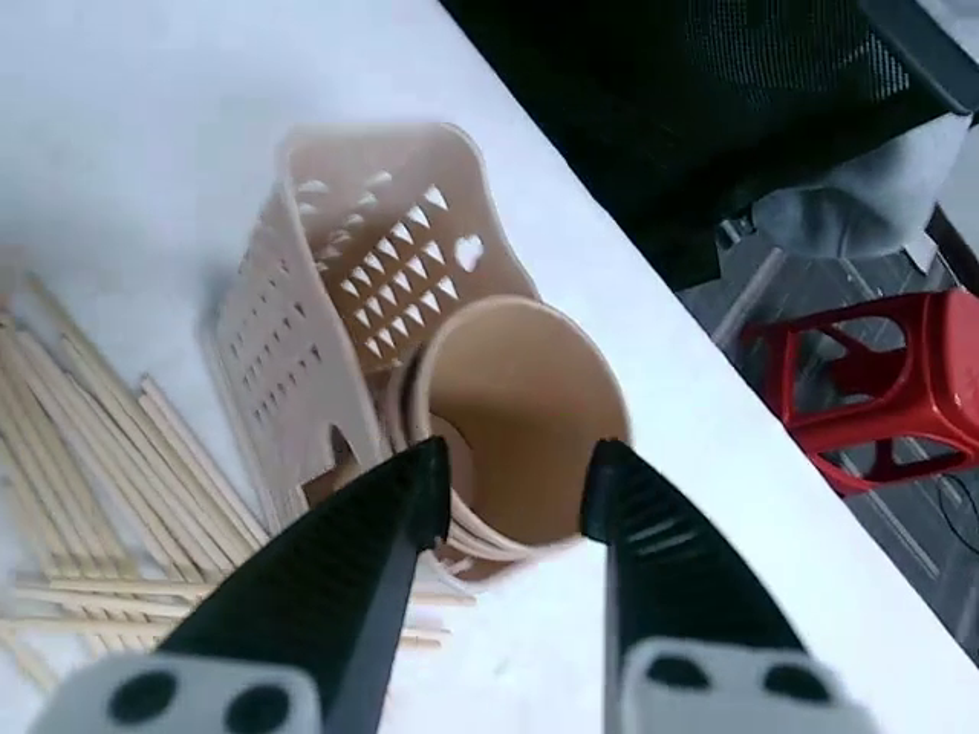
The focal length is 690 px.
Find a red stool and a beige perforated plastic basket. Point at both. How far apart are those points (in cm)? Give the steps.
Red stool: at (923, 383), depth: about 115.3 cm
Beige perforated plastic basket: at (378, 236), depth: about 29.5 cm
Gap across the image: about 78.0 cm
Depth gap = 115.3 - 29.5 = 85.8 cm
Distance = sqrt(gap across the image^2 + depth gap^2) = sqrt(78.0^2 + 85.8^2) = 116.0 cm
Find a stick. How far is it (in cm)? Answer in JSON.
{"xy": [202, 465], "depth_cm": 32.2}
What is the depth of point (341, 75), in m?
0.41
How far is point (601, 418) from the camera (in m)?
0.23
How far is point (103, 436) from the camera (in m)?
0.31
